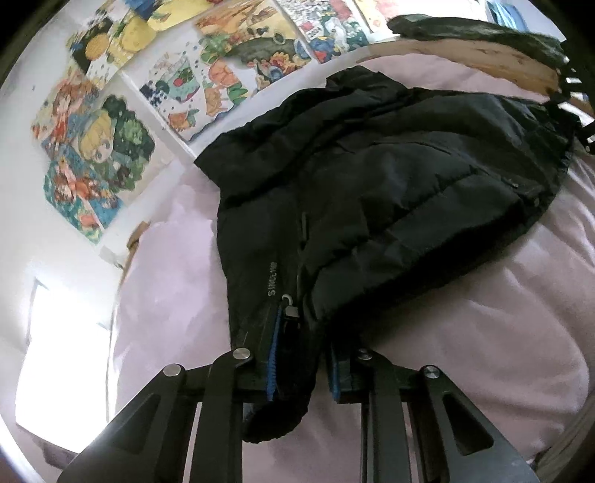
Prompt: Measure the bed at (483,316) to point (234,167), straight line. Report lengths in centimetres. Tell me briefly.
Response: My estimate is 46.8 cm.

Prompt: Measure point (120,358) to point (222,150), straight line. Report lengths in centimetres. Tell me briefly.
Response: My estimate is 47.5 cm.

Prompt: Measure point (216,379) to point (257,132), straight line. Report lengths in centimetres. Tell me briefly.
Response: My estimate is 49.1 cm.

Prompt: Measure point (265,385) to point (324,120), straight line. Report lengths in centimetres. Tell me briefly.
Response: My estimate is 43.0 cm.

